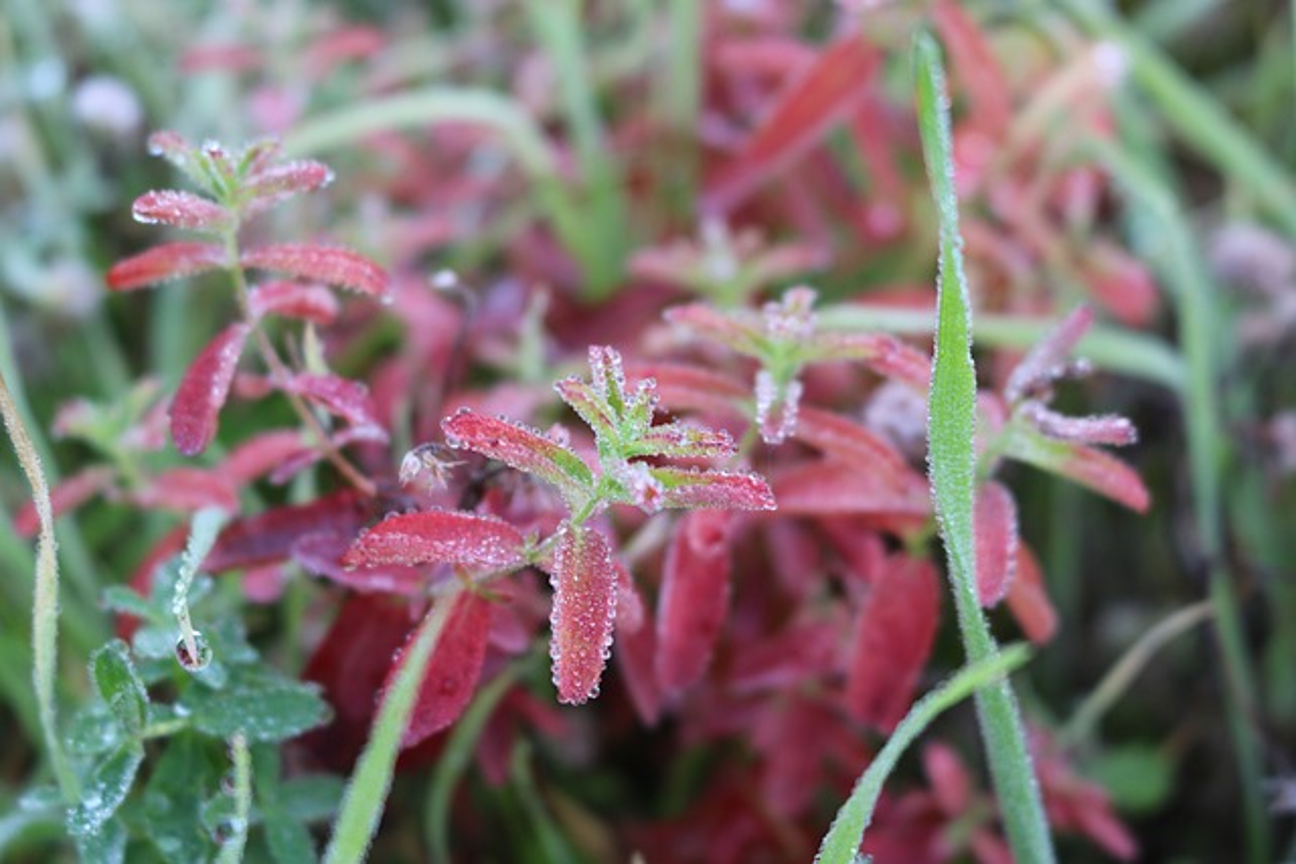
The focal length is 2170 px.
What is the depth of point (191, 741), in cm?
22.2
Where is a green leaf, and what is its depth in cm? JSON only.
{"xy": [258, 709], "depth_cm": 21.8}
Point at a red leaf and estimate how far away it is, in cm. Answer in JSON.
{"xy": [438, 541], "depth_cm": 20.5}
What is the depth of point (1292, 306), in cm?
29.3
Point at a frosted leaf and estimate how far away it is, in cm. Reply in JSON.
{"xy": [582, 612], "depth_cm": 20.2}
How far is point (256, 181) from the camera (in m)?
0.221
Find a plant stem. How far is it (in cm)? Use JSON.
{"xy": [286, 377], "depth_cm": 22.8}
